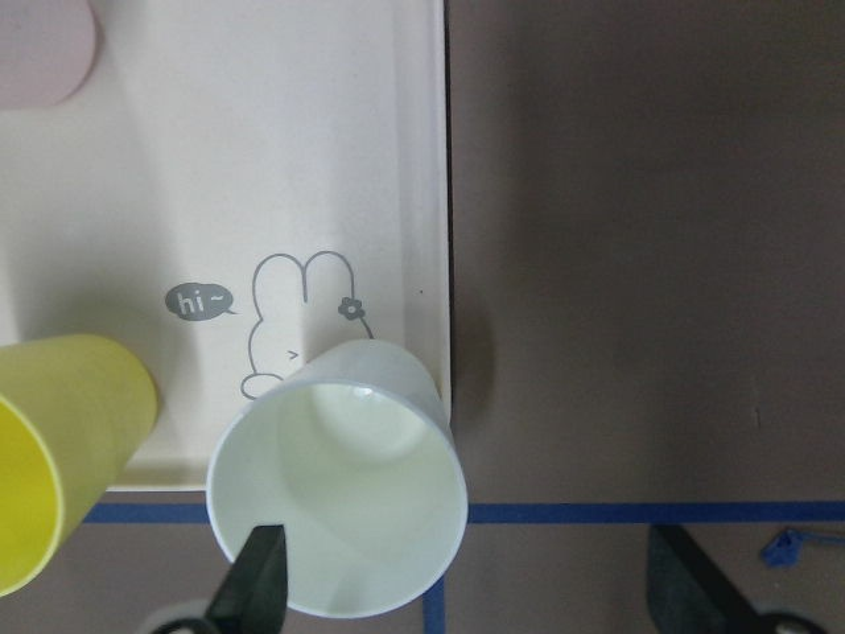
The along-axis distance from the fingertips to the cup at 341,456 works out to 7.7 centimetres.
